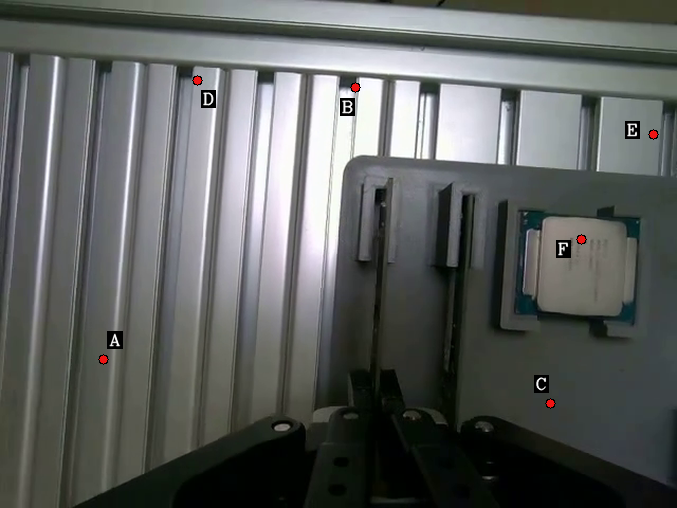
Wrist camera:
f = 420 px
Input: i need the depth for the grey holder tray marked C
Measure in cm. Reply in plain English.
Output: About 18.8 centimeters from the camera.
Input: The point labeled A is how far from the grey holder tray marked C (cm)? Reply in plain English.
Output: 21.1 centimeters or so.
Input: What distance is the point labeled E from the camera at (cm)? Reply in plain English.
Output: 20.0 centimeters.
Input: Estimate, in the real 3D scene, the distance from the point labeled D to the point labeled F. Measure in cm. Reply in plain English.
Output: About 19.2 centimeters.
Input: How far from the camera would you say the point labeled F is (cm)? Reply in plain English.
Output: The depth is 17.7 centimeters.
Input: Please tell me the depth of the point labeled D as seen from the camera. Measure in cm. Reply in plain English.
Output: That's 20.3 centimeters.
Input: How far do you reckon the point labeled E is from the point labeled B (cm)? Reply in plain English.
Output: Roughly 14.6 centimeters.
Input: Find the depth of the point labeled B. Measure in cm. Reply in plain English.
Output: Somewhere near 20.4 centimeters.
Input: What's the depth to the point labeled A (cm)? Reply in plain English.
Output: 19.8 centimeters, roughly.
